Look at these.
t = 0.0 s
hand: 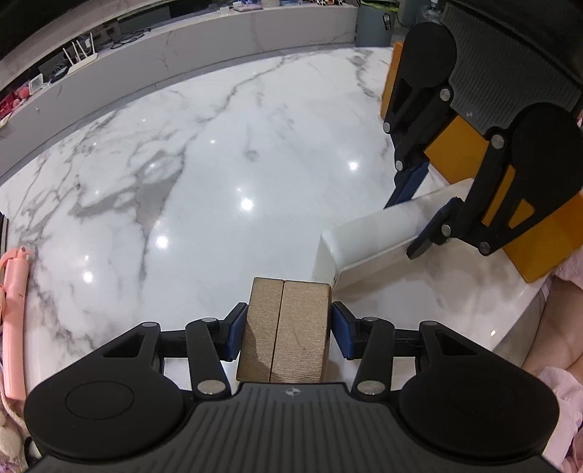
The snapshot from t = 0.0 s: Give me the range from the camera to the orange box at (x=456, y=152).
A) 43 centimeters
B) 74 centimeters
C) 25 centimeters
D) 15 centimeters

C)

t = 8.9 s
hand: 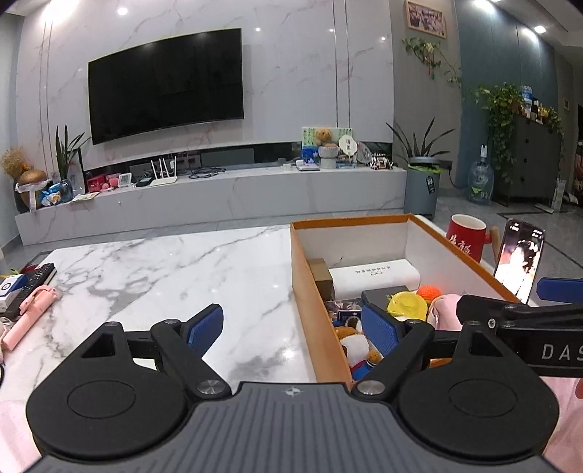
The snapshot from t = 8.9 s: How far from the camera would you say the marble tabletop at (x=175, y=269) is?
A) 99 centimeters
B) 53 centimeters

B)

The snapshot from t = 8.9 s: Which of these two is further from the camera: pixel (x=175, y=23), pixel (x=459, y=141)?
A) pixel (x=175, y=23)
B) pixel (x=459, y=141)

B)

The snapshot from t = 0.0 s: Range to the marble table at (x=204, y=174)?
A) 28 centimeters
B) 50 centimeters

A)

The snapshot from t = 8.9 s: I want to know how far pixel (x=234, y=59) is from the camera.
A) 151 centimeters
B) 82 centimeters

A)

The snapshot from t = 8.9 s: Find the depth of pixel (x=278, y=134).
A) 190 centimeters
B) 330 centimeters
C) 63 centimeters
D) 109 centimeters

A)

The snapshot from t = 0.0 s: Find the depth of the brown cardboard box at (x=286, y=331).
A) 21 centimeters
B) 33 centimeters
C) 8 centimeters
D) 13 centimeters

D)

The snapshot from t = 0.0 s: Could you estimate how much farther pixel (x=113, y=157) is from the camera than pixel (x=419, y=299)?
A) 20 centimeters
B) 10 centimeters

B)

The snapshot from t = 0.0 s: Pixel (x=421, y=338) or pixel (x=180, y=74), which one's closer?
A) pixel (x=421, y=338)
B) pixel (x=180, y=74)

A)

